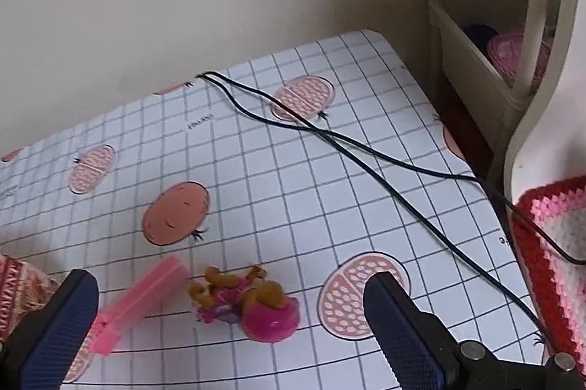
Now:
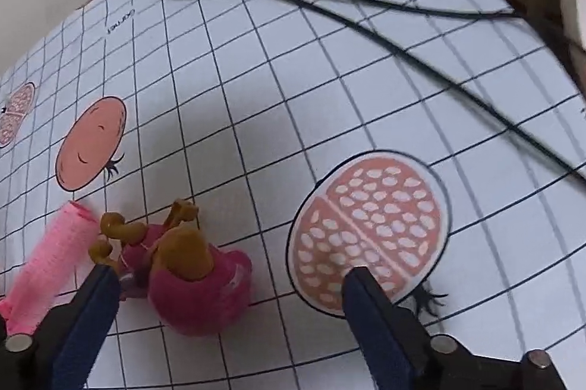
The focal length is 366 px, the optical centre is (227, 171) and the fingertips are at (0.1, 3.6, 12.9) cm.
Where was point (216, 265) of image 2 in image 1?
[287, 303]
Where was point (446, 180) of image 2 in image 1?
[410, 271]
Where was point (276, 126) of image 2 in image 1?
[317, 229]
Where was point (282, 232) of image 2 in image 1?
[316, 291]
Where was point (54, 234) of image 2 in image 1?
[155, 274]
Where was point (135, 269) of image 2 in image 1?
[231, 302]
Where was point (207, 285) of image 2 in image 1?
[282, 313]
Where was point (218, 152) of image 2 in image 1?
[279, 239]
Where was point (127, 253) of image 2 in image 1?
[224, 293]
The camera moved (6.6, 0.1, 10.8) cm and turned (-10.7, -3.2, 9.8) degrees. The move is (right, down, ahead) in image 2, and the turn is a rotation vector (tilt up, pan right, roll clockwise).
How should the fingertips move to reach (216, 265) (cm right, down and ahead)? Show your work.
Same point in image 1: (287, 303)
Lens distortion: too large to triangulate
Depth by eye ~ 12.5 cm
Right of the camera = (x - centre x) * depth / focal length = (216 - 227) * 12.5 / 366 = -0.4 cm
Down from the camera = (y - centre y) * depth / focal length = (265 - 171) * 12.5 / 366 = 3.2 cm
From the fingertips = (right, down, depth) - fingertips = (-0.4, 3.2, 12.5) - (0.1, 3.6, 12.9) = (-0.5, -0.4, -0.4) cm
Between the fingers? yes
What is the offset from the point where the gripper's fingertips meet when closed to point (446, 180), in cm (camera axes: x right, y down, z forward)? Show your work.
Same point in image 1: (410, 271)
Lens distortion: too large to triangulate
Depth by eye ~ 12.6 cm
Right of the camera ~ 8.6 cm
Down from the camera ~ 0.3 cm
From the fingertips = (right, down, depth) - fingertips = (8.6, 0.3, 12.6) - (0.1, 3.6, 12.9) = (8.5, -3.3, -0.3) cm
Between the fingers? no
